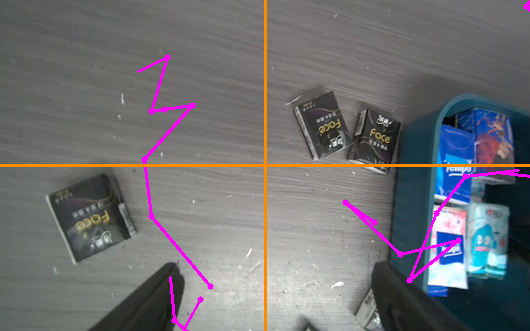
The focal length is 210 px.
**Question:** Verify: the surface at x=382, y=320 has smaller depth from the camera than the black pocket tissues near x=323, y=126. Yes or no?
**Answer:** yes

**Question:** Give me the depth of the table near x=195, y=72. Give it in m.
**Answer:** Maybe 0.236 metres.

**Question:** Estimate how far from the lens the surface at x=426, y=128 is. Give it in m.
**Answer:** Roughly 0.220 metres.

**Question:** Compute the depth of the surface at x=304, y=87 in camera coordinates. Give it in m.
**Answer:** 0.256 metres or so.

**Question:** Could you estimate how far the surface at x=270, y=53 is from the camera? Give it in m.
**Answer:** I'd say 0.251 metres.

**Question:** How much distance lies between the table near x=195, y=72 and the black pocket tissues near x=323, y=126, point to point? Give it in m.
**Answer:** roughly 0.156 metres

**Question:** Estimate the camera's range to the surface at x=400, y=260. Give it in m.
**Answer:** I'd estimate 0.240 metres.

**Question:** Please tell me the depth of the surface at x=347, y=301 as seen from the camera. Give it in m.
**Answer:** 0.253 metres, roughly.

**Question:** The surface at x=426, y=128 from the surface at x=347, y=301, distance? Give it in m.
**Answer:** Roughly 0.207 metres in a straight line.

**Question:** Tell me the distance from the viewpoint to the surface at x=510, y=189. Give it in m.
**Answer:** I'd estimate 0.250 metres.

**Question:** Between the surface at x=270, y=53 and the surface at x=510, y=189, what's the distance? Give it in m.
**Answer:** roughly 0.336 metres

